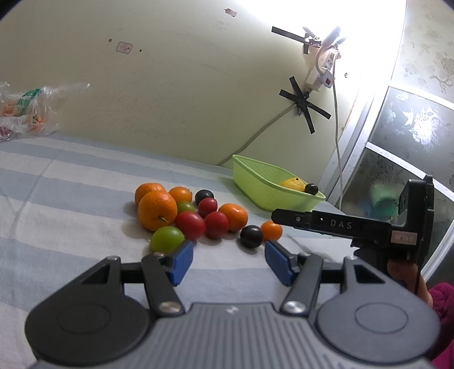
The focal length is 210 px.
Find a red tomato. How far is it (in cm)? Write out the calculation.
Pixel: (188, 222)
Edge pixels: (181, 213), (201, 236)
Span in the image = sqrt((201 - 181)**2 + (236 - 213)**2) = 30 px
True span ~ 3.1 cm
Distance from the camera = focal length * true span / span in the image = 210 * 3.1 / 30 = 21.7 cm
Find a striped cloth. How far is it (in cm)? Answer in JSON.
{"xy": [68, 208], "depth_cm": 17.2}
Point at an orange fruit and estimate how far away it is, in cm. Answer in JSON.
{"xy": [156, 210], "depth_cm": 19.1}
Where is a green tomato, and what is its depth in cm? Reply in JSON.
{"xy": [167, 237], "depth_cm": 17.1}
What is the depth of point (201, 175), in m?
0.421
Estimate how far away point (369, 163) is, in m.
0.648
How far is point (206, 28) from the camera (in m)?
0.370
